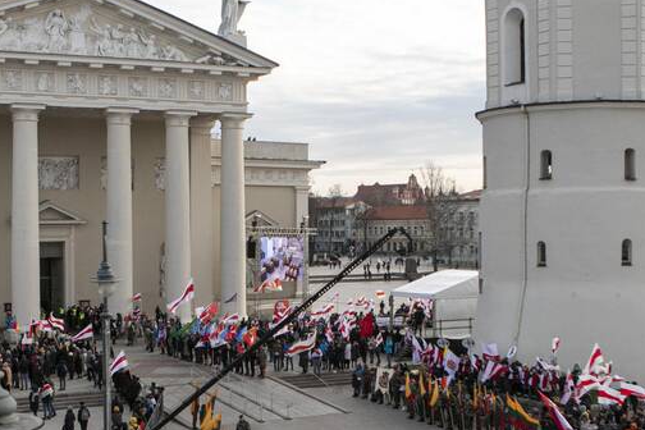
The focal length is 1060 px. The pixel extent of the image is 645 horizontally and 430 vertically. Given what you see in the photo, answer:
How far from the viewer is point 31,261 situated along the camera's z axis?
4316cm

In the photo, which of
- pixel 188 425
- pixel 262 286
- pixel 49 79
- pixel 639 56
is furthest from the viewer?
pixel 262 286

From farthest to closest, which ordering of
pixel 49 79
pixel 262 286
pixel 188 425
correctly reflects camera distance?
1. pixel 262 286
2. pixel 49 79
3. pixel 188 425

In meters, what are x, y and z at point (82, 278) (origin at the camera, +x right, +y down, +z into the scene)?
(-11.23, 2.97, 49.08)

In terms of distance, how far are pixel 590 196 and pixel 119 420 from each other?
55.0ft

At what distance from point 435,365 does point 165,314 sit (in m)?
17.1

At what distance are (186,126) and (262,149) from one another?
9.66 meters

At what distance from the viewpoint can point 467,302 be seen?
49.6 metres

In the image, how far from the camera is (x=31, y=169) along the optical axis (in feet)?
143

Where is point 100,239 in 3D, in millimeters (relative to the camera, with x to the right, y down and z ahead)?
(-10367, 1171, 49050)

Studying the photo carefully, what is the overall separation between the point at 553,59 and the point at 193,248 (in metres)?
21.2

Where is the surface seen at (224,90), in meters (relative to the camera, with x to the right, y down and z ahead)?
(-4.40, -5.57, 47.51)

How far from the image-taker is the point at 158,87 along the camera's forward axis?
151 ft

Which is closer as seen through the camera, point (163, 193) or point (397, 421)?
point (397, 421)

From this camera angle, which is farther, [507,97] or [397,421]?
[507,97]

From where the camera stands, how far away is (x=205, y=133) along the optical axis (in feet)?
164

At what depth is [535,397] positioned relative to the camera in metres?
29.4

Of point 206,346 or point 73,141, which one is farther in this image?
point 73,141

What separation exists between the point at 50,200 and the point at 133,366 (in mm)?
13559

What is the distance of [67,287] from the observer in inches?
1917

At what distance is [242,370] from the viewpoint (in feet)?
122

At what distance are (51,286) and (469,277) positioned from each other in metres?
19.7

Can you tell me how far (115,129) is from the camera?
4485 centimetres
